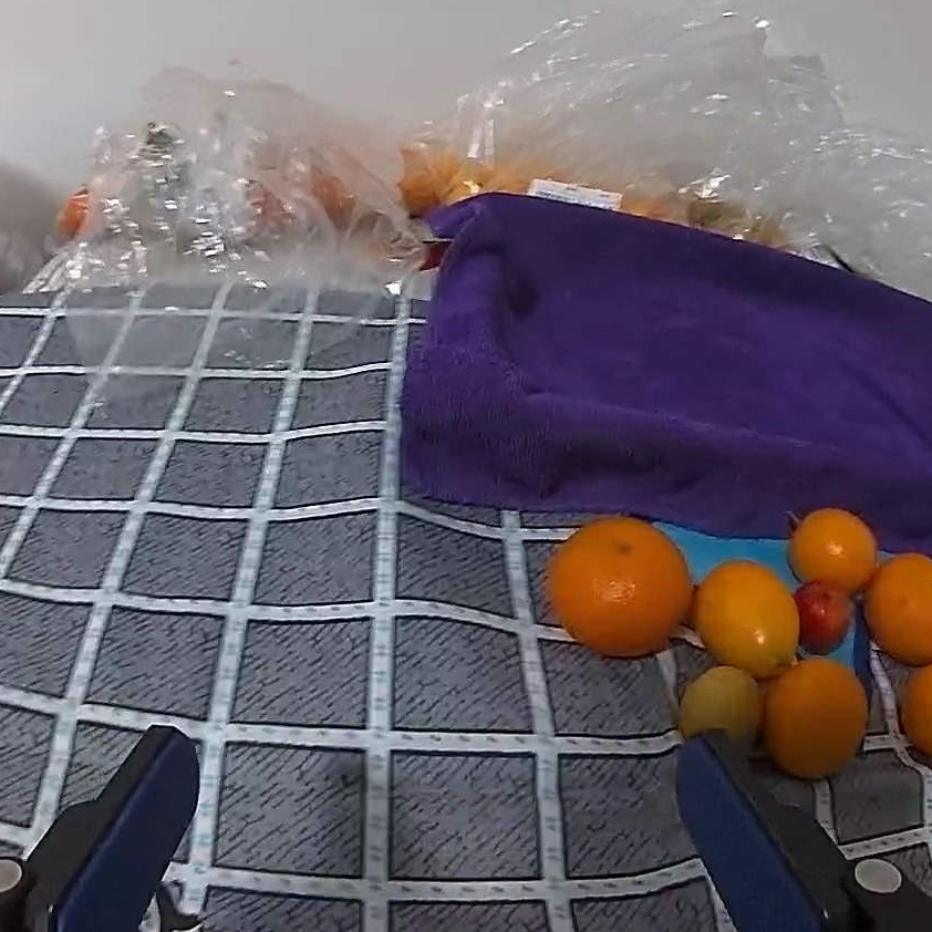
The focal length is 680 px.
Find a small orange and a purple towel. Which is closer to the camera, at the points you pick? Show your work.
Small orange: pixel (617, 579), depth: about 18.1 cm
Purple towel: pixel (599, 360), depth: about 29.1 cm
Depths: 18.1 < 29.1
Answer: small orange
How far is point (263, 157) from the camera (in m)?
0.308
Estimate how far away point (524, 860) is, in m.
0.150
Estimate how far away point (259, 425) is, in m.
0.247
